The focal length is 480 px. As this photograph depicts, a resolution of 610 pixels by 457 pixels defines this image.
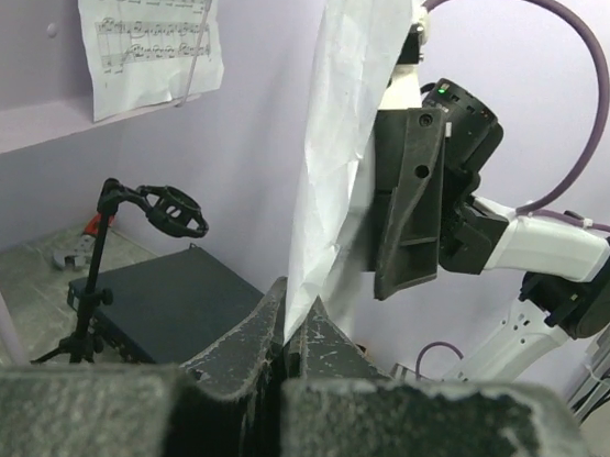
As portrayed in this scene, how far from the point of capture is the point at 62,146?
34.02 inches

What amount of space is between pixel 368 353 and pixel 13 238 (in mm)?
701

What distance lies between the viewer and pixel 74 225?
98.1 cm

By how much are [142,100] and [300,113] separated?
50.4cm

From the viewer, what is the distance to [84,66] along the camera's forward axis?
33.9 centimetres

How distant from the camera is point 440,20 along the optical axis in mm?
728

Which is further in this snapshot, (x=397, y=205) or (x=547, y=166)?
(x=547, y=166)

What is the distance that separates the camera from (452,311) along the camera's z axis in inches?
34.17

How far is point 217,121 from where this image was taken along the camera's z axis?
3.007 ft

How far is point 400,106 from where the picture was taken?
0.30 meters

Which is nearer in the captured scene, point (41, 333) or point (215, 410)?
point (215, 410)

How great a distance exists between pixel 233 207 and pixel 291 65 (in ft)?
0.98

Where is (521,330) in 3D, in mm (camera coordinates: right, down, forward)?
(264, 124, 570)

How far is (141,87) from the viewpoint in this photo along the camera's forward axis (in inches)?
14.62

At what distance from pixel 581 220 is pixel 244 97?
1.965ft

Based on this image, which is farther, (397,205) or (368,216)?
(368,216)

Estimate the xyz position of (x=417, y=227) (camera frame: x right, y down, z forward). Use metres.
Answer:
(0.066, 0.000, 0.280)

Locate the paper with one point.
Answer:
(345, 129)
